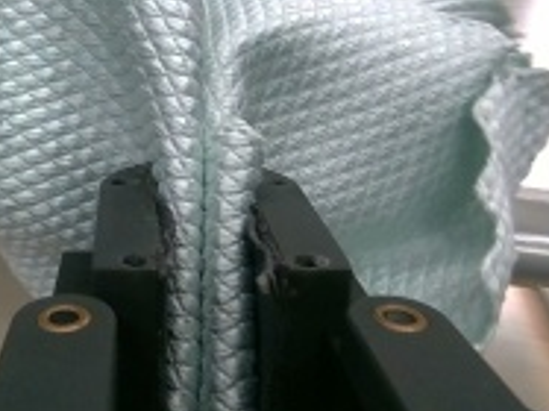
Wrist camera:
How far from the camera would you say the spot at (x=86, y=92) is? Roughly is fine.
Around 4 inches

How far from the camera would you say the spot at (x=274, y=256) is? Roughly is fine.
Around 3 inches

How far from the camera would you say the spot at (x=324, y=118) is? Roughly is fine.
Around 5 inches

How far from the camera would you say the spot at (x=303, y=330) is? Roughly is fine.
Around 3 inches

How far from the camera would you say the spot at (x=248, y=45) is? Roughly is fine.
Around 4 inches

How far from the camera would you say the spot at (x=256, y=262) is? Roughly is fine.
Around 3 inches

